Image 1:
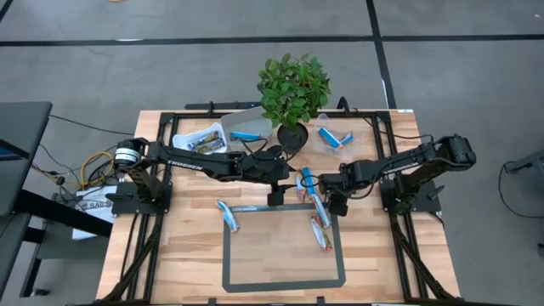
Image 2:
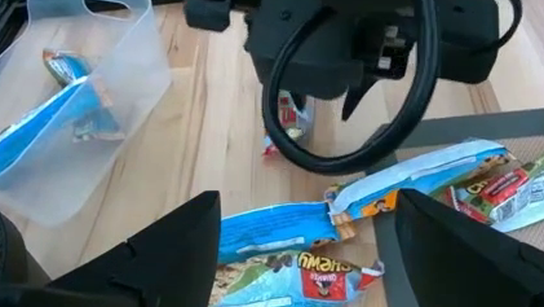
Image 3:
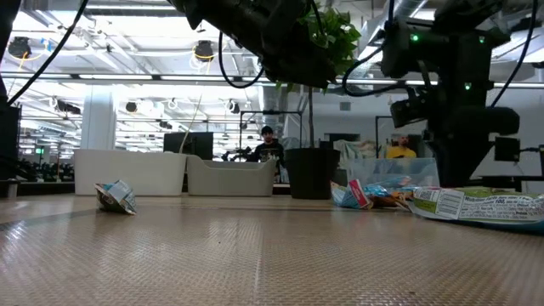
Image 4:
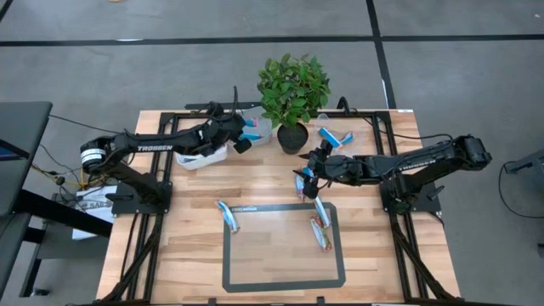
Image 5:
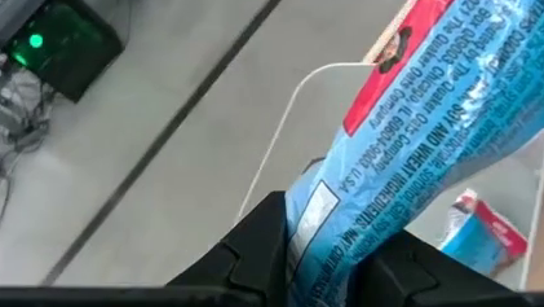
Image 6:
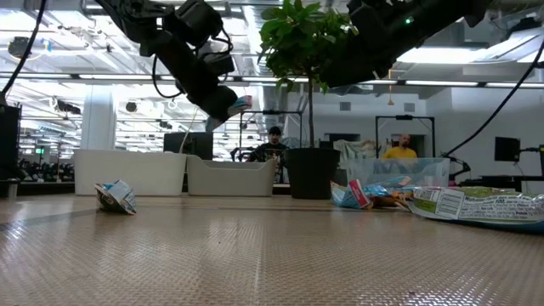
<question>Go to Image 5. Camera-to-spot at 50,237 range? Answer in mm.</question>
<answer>2014mm.</answer>
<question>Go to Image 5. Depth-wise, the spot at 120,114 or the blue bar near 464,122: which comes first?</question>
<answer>Should be the blue bar near 464,122.</answer>
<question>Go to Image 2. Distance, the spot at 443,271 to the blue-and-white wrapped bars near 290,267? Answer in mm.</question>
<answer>I get 187mm.</answer>
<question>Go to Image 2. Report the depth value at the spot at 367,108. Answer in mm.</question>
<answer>Approximately 347mm.</answer>
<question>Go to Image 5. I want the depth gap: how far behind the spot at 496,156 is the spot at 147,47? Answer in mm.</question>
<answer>Just about 2360mm.</answer>
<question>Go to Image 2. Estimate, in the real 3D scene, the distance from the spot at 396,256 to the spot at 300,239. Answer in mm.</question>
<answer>It's about 65mm.</answer>
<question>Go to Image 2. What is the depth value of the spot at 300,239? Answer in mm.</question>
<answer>That's 268mm.</answer>
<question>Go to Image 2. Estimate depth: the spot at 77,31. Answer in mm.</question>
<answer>426mm, roughly.</answer>
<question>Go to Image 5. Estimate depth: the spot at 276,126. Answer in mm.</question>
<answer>1597mm.</answer>
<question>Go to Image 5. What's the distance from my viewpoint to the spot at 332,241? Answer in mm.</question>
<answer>It's 76mm away.</answer>
